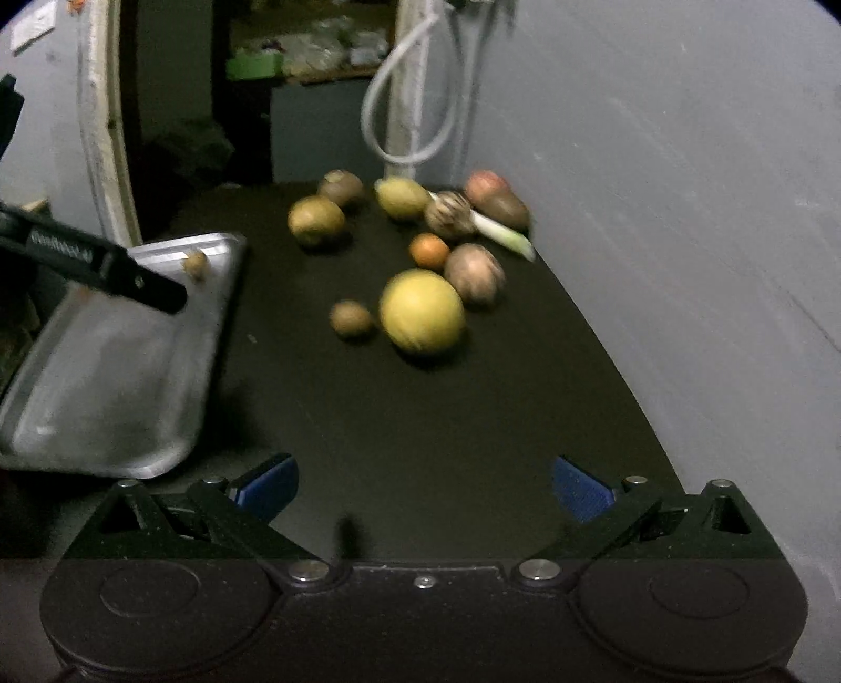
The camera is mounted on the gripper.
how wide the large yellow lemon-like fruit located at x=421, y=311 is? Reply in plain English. Something like 2 inches.
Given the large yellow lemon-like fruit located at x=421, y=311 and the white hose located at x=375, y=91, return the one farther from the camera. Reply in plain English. The white hose is the more distant one.
